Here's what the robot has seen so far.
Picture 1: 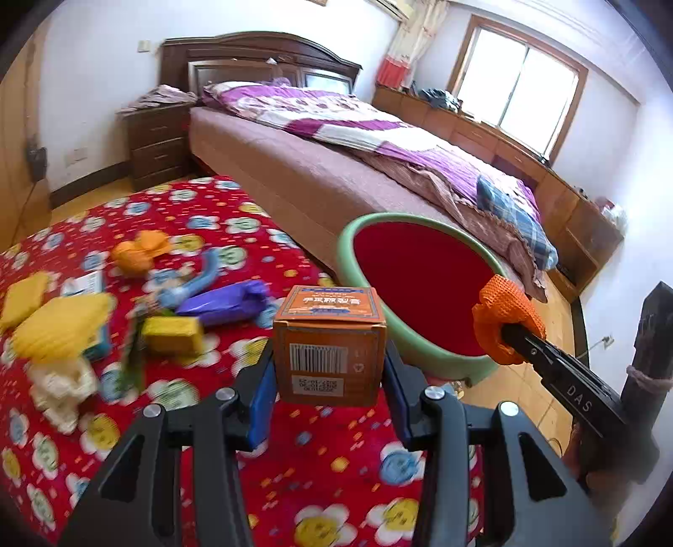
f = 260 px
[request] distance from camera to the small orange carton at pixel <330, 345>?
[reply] 3.6 inches
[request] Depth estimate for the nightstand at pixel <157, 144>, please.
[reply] 44.1 inches
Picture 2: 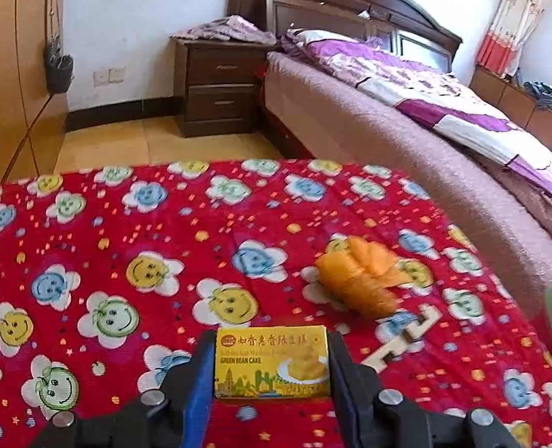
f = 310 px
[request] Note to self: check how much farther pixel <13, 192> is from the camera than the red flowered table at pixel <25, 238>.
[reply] 1.4 inches
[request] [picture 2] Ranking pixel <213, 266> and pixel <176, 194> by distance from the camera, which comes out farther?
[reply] Pixel <176, 194>
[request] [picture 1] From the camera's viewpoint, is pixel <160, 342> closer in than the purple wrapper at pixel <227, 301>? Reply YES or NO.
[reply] YES
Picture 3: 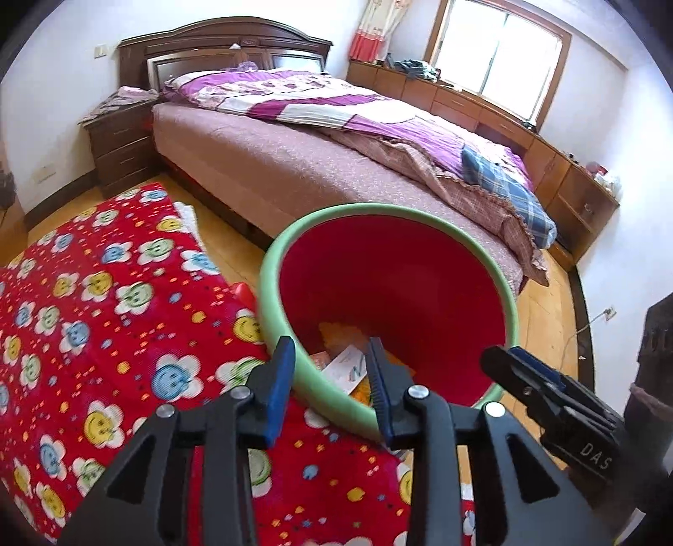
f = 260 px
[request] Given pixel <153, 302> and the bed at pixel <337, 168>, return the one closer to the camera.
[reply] Pixel <153, 302>
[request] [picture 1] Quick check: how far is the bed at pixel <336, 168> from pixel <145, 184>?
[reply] 50.1 inches
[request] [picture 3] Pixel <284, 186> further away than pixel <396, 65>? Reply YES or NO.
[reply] NO
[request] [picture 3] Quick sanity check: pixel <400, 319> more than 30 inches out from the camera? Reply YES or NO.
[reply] NO
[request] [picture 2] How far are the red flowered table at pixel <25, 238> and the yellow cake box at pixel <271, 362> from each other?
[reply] 8.8 inches
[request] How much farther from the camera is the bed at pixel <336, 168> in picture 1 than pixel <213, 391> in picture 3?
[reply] 25.9 inches
